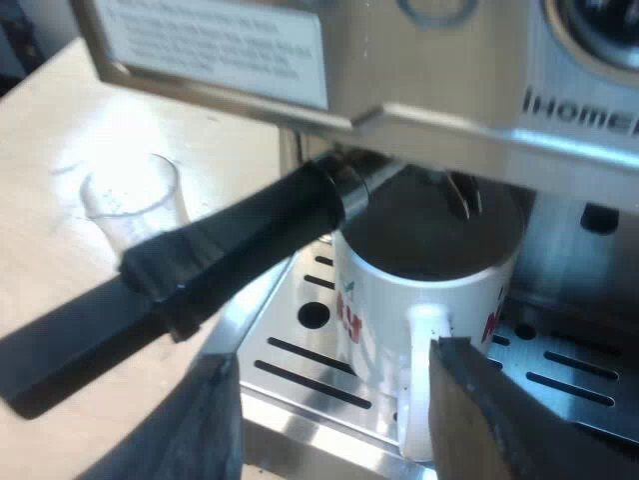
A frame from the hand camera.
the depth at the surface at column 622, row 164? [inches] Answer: 5.7 inches, roughly.
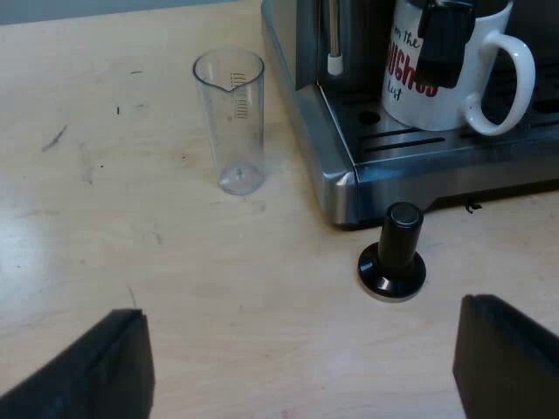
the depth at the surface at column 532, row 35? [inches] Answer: 19.0 inches, roughly.
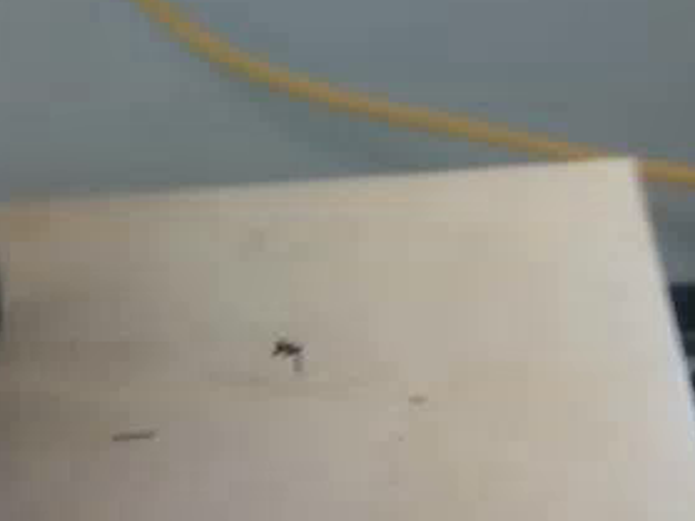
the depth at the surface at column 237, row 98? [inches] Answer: 47.7 inches, roughly.
